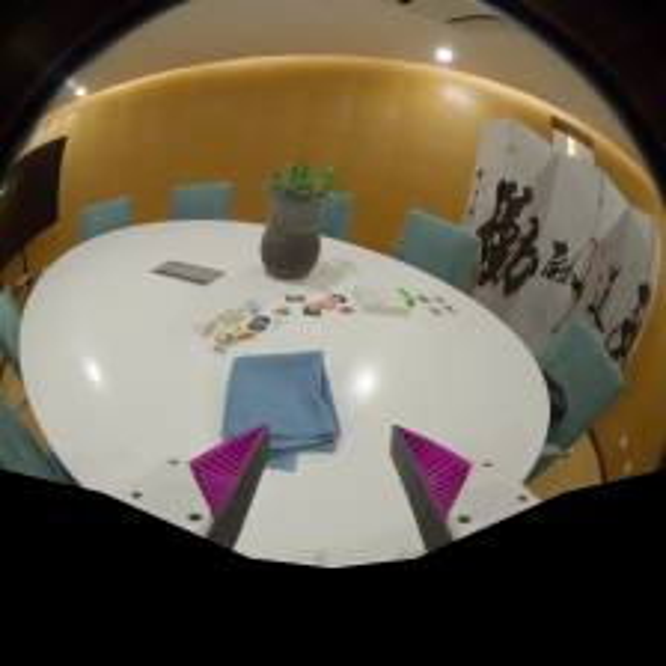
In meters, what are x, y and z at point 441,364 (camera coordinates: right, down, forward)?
(0.276, 0.082, 0.623)

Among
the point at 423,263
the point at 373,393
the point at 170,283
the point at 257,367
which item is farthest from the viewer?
the point at 423,263

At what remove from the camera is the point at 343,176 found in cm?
242.3

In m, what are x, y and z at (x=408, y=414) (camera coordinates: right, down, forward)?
(0.148, 0.162, 0.479)

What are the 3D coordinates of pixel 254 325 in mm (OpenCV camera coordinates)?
(-197, -16, 628)

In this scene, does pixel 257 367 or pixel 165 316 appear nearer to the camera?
pixel 257 367

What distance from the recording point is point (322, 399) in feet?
1.517

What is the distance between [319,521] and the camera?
0.293 m

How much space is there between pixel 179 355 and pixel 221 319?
0.521 ft

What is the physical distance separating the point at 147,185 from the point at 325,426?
341.3cm

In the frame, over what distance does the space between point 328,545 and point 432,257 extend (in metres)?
1.486

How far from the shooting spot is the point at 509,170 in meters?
1.032

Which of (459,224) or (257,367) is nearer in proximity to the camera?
(257,367)

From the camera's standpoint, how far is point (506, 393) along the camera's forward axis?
1.840ft

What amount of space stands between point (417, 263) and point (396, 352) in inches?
40.53

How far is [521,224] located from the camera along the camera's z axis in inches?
47.85

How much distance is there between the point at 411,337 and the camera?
0.698 meters

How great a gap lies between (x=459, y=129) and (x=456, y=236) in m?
1.743

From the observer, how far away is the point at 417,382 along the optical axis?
55.6cm

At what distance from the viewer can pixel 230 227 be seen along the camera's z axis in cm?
131.7

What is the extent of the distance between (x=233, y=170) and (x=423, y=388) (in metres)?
2.986

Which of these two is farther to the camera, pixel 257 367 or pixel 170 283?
pixel 170 283

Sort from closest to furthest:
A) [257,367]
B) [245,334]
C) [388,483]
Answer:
[388,483] → [257,367] → [245,334]
